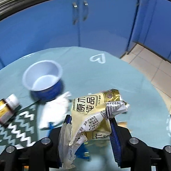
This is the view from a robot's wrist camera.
extra depth of the round table at pixel <129, 82> over the white tissue at pixel <55, 111>: 3 inches
depth to point <152, 37>: 49 inches
straight-line distance the crumpled yellow wrapper at pixel <94, 115> to the blue cup at pixel <43, 82>: 8 inches
